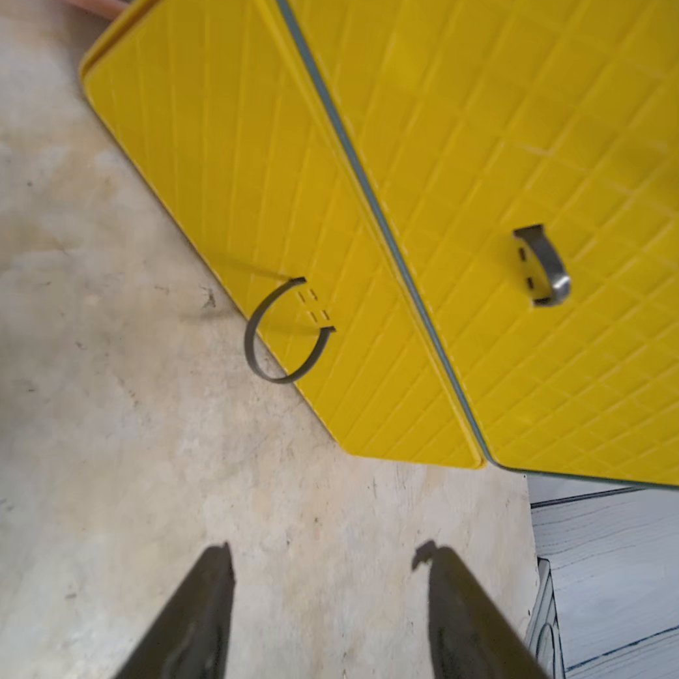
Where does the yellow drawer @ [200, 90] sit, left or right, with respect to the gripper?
Left.

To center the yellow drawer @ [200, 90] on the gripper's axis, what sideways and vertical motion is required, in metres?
0.031 metres to the left / 0.084 metres up.

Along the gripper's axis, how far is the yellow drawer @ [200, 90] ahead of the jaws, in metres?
About 0.066 metres.

